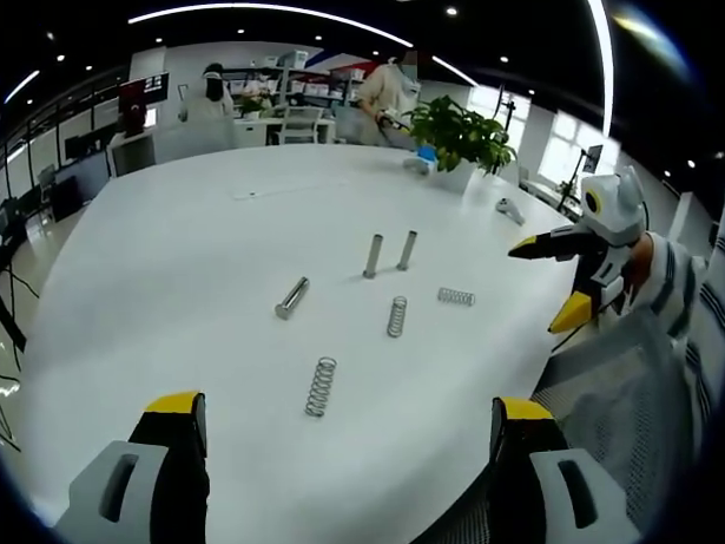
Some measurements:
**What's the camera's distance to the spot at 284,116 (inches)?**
100.1

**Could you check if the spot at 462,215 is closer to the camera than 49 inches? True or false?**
true

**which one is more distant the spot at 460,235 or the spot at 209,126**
spot at 209,126

